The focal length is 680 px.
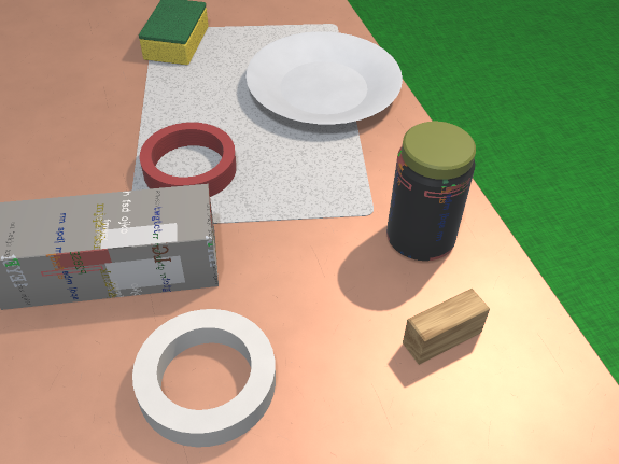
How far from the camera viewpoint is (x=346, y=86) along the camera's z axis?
33.07 inches

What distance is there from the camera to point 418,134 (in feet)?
1.96

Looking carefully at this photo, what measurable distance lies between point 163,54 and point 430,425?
1.864 feet

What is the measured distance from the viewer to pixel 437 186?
582 mm

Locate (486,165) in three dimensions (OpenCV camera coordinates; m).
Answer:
(0.443, -0.168, 1.706)

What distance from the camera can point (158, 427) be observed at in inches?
20.90

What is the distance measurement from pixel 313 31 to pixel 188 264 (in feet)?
1.49

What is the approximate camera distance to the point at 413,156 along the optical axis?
578 mm

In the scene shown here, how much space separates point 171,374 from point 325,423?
0.14 metres

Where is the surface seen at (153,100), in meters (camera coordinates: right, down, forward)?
(-0.187, -0.158, 0.822)

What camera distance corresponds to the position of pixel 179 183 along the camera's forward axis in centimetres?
69.4

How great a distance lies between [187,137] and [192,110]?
65 millimetres

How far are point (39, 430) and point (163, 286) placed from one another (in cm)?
15.7

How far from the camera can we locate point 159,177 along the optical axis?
70.0 centimetres

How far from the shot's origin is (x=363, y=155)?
764 mm

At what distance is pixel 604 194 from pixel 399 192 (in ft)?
3.97

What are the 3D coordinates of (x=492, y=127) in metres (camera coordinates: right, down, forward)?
(0.486, -0.278, 1.805)

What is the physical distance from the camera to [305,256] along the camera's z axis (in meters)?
0.67
